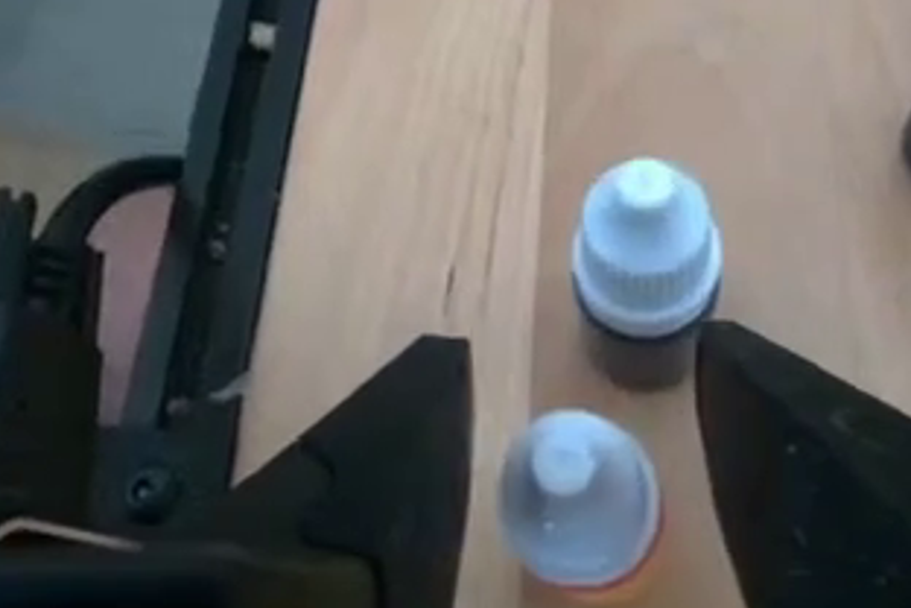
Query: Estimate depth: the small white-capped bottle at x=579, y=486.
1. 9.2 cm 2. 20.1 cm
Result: 1.
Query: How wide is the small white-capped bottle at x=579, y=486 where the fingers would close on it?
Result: 1.8 cm
